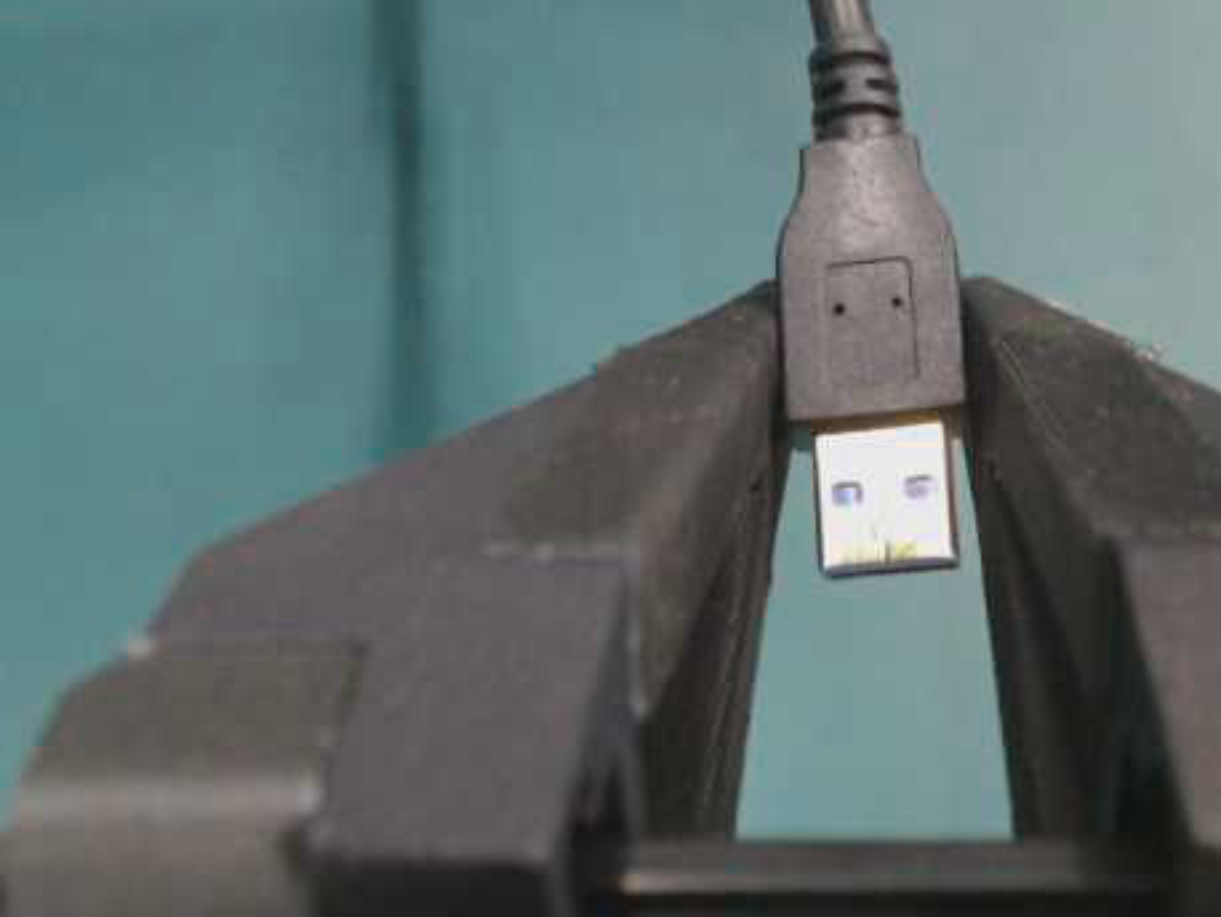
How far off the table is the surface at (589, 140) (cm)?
~0.0 cm
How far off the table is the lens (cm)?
~22.2 cm
